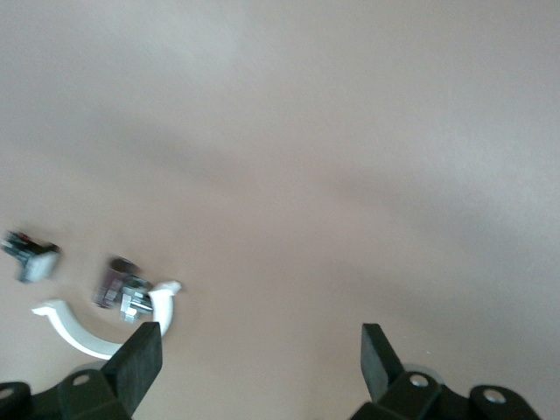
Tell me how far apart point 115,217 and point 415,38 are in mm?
388

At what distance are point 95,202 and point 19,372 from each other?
313mm

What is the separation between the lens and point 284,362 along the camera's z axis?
447 mm

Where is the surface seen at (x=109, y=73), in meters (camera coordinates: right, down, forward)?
(-0.190, -0.154, 0.369)

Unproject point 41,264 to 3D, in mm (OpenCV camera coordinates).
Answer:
(-307, 65, 427)

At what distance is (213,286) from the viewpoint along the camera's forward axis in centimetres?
42.8

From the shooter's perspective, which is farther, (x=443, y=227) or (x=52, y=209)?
(x=52, y=209)

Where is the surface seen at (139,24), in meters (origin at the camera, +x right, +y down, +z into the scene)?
(-0.150, -0.198, 0.352)

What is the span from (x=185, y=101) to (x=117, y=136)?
0.301 feet

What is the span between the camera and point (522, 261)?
377 millimetres

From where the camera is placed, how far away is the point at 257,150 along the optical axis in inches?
14.76

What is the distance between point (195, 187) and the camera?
394 millimetres

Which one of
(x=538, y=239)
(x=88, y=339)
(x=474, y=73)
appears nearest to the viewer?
(x=474, y=73)

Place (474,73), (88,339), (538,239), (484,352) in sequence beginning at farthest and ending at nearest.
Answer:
(88,339)
(484,352)
(538,239)
(474,73)

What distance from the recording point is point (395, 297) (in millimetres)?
405

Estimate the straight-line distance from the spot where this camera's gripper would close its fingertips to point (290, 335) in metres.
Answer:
0.287

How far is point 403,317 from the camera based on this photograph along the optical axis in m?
0.411

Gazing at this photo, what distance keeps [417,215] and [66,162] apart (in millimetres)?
414

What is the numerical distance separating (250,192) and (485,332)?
12.87 inches

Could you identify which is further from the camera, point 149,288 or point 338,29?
point 149,288

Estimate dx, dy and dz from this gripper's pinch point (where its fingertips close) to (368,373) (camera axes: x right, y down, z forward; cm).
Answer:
(4.5, 0.3, -2.7)

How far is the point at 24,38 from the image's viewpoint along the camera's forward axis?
369 millimetres

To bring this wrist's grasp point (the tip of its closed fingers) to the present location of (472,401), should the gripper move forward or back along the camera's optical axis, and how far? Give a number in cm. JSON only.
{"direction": "back", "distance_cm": 6.6}

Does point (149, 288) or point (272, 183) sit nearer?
point (272, 183)

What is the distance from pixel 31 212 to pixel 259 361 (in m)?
0.351

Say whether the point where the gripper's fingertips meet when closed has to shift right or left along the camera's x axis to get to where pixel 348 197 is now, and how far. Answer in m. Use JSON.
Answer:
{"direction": "right", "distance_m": 0.084}

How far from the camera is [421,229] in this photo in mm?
379
